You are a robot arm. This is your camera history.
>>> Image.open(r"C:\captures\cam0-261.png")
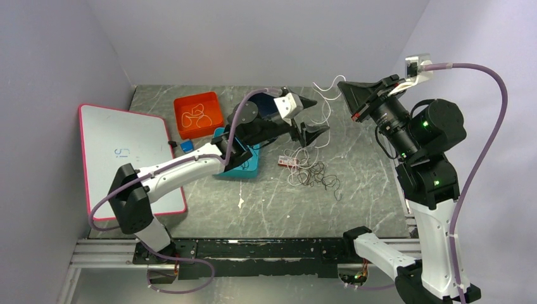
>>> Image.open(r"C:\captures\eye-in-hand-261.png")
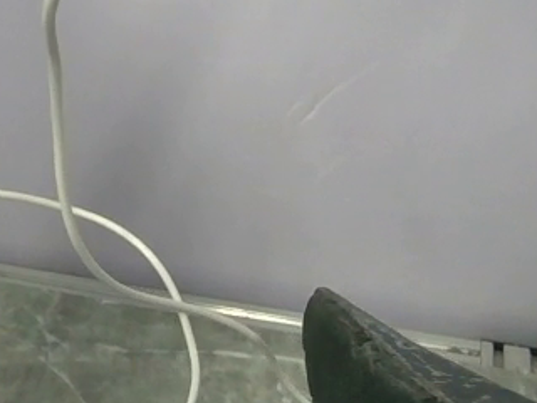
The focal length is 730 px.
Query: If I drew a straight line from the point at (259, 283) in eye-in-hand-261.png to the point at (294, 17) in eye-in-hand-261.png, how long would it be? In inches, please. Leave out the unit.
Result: 10.9
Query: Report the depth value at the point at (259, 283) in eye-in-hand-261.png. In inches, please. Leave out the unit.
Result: 28.5
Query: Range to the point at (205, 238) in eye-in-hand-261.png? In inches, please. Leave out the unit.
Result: 27.8
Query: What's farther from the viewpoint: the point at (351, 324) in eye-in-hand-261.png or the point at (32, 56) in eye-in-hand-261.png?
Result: point at (32, 56) in eye-in-hand-261.png
